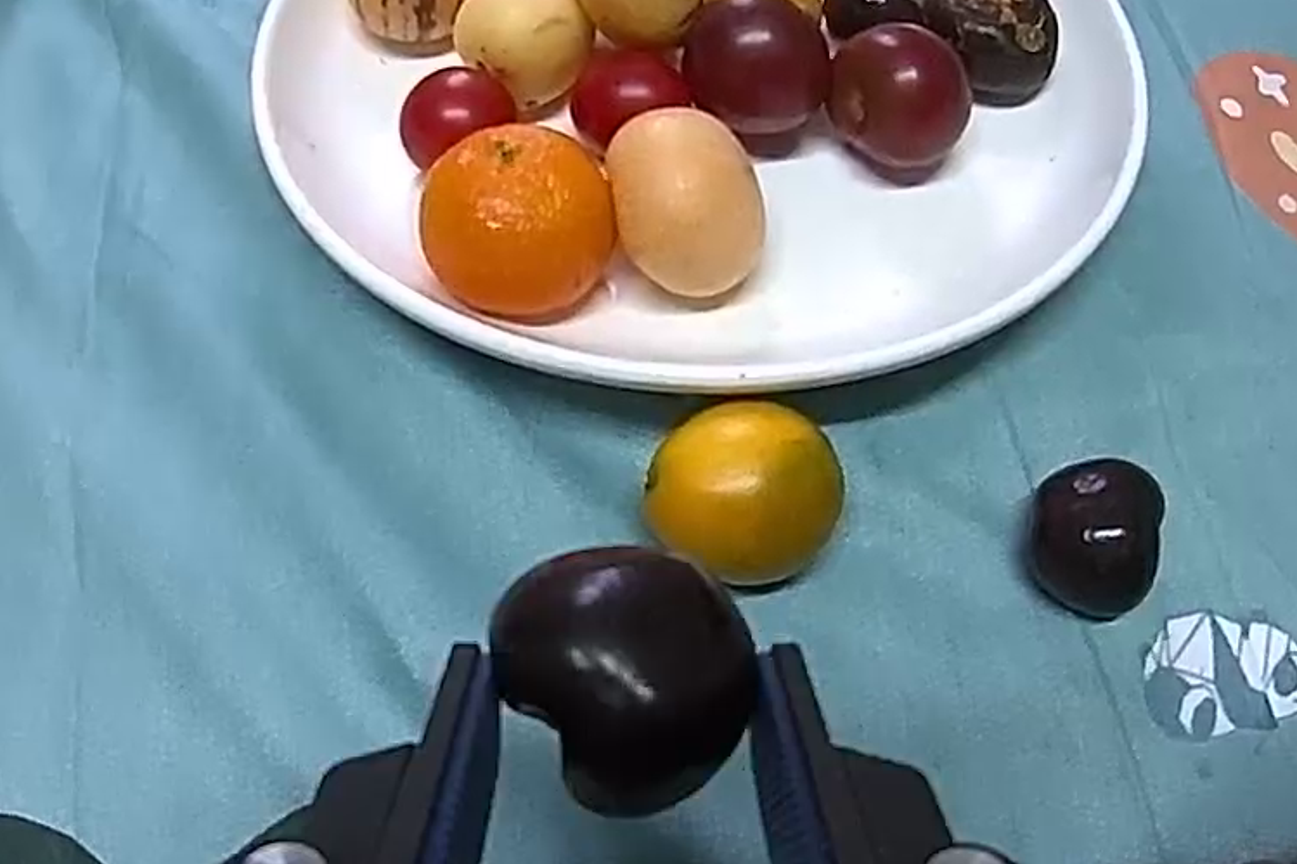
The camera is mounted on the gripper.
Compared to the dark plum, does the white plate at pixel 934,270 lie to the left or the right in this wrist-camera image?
right
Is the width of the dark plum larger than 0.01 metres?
yes
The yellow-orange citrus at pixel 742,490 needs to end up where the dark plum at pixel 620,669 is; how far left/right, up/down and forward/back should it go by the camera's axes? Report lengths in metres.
0.024 metres left, then 0.011 metres down, then 0.098 metres back
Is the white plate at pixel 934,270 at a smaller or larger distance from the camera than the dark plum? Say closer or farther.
farther
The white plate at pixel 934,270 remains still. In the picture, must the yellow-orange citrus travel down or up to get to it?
up
